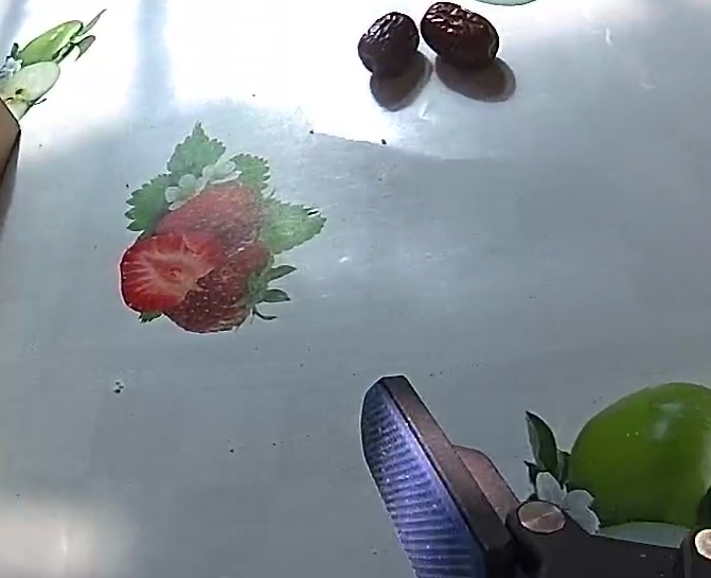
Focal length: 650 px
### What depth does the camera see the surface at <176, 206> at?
Looks like 23 cm.

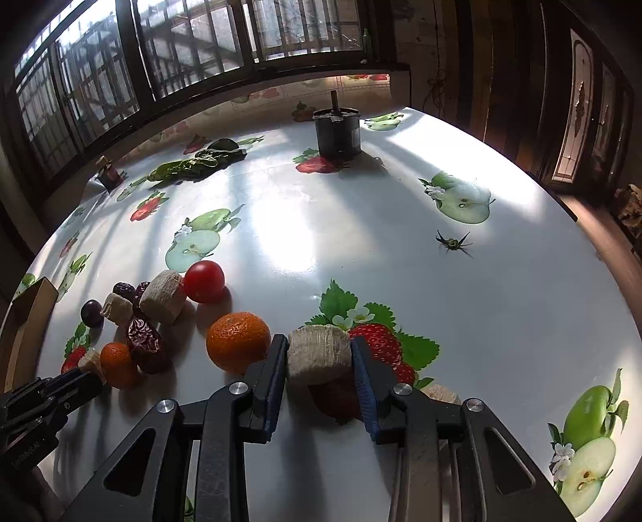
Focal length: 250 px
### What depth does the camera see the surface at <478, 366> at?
Looks like 11 cm.

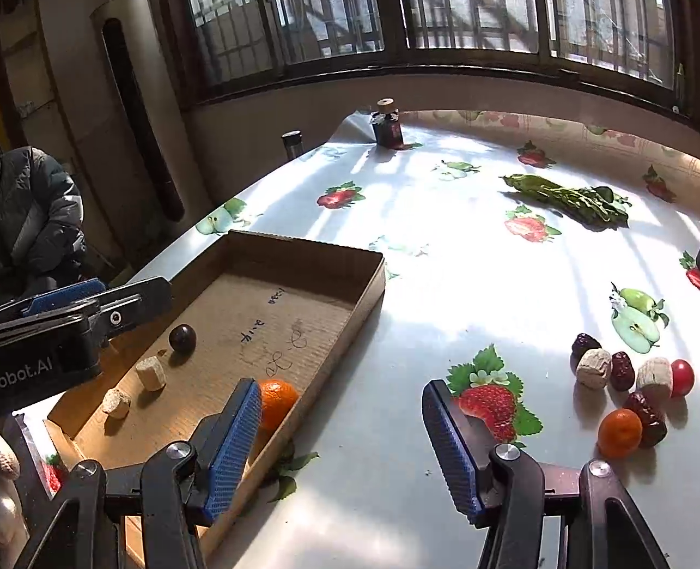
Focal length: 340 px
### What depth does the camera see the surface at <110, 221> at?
Looks like 159 cm.

